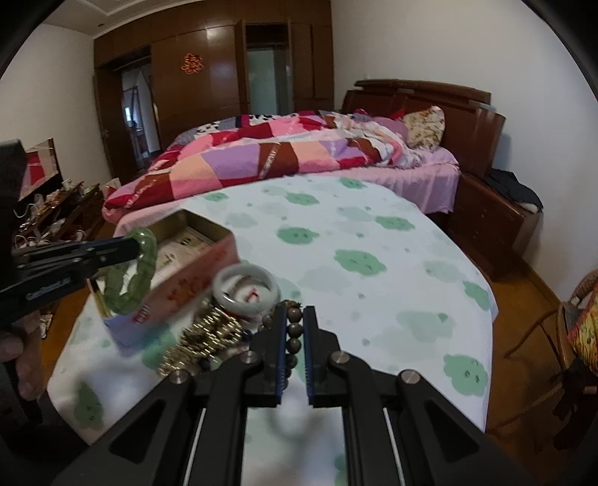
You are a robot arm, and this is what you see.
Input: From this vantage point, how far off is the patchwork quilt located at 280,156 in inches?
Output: Somewhere near 37.0 in.
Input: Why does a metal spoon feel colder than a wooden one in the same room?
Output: Metal conducts heat away from your hand faster than wood does.
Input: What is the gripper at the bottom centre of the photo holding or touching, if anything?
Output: Possibly a string of dark beads
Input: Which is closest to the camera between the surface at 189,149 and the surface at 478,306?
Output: Going with the surface at 478,306.
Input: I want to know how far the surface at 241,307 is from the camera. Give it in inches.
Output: It's about 8.7 in away.
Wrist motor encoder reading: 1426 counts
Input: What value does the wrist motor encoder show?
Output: The wrist motor encoder shows 1426 counts.
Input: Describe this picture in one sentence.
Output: In a bedroom, black gripper jaws reach toward beads and an open box on a table with a white and green cloth, with a bed under a colourful quilt behind it.
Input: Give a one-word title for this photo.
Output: Bedroom
